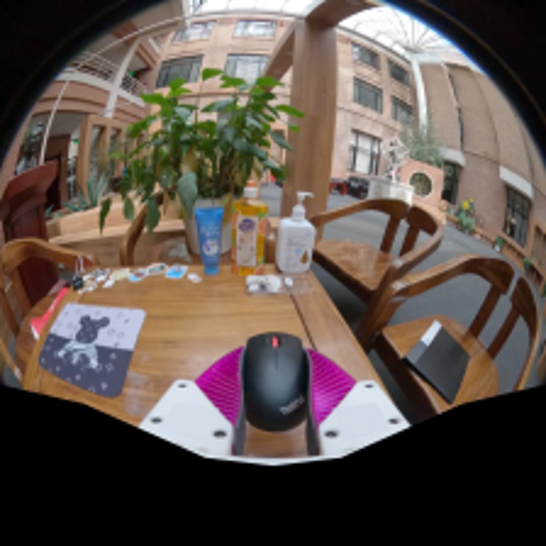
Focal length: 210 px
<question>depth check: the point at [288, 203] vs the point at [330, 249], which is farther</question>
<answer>point at [288, 203]</answer>
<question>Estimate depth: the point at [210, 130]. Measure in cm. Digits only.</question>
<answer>81.2</answer>
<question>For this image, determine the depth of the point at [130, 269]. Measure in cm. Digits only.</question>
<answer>49.4</answer>
